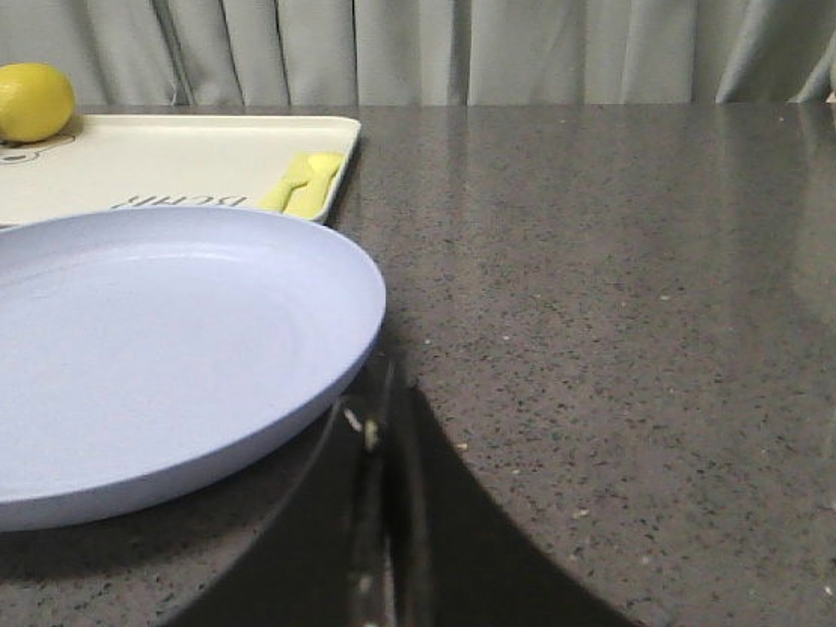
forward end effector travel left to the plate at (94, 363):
0.18 m.
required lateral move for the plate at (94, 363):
Left.
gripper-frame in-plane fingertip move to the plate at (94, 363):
Left: 0.12 m and down: 0.08 m.
